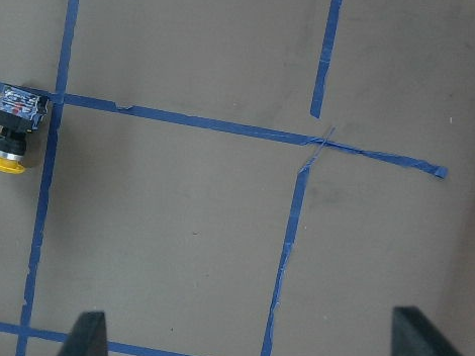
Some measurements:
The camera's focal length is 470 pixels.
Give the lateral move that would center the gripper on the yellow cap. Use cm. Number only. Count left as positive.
20.0
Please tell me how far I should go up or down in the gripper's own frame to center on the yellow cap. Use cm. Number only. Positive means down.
-1.7
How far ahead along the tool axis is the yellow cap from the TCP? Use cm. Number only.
26.6
